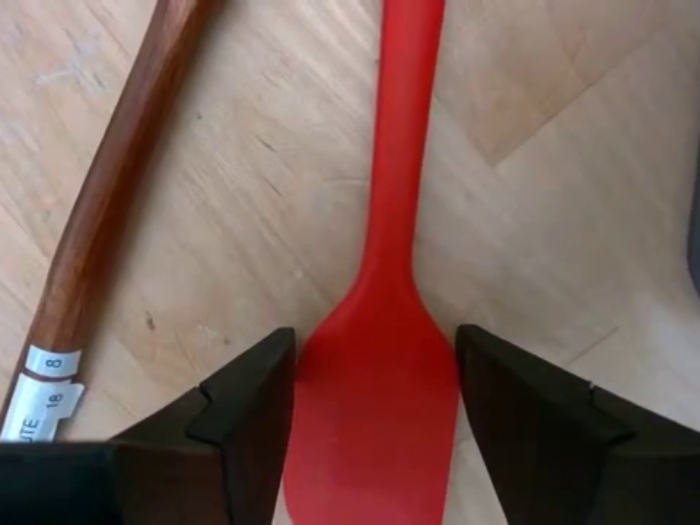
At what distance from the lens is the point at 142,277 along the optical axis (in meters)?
0.10

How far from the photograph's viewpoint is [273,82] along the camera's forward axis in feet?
0.30

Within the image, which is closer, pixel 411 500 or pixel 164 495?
pixel 164 495

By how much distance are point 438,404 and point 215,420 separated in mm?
56

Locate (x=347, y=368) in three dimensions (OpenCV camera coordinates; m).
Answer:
(-0.001, 0.023, 0.101)

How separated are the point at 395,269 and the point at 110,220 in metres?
0.06

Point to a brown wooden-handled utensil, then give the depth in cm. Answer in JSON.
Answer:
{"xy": [99, 219], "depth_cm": 9.2}

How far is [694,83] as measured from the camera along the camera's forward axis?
0.302 feet

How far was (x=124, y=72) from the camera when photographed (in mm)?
91

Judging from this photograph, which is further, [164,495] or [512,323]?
[512,323]

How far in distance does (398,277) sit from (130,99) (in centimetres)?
6.2

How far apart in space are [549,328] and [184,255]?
0.259ft

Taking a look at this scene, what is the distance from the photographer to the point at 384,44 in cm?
8.8

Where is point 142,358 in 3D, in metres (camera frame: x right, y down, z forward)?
(-0.046, 0.021, 0.103)

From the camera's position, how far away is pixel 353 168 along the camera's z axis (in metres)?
0.10

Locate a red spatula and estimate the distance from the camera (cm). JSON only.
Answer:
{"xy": [374, 363], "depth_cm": 10.1}

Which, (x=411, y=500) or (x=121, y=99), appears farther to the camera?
(x=411, y=500)

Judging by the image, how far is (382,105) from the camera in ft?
0.29

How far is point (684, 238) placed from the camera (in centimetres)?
9.8
